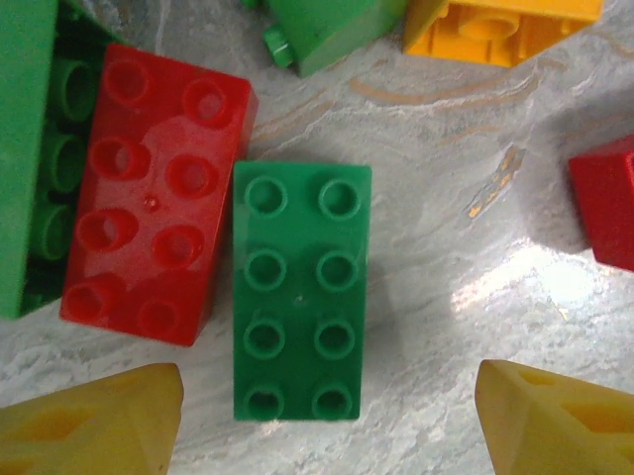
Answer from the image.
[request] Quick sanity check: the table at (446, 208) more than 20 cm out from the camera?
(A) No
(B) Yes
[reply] A
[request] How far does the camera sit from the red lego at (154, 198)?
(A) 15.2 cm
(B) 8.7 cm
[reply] B
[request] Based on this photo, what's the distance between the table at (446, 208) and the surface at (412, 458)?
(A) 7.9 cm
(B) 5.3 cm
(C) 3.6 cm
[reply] A
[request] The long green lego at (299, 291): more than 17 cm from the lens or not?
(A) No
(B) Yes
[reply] A
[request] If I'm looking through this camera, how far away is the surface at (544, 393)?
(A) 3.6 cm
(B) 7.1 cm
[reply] B
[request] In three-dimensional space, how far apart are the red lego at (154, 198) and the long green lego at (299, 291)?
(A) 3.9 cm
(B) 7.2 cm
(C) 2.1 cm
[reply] A
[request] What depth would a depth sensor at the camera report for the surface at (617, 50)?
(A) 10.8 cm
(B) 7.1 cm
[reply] A
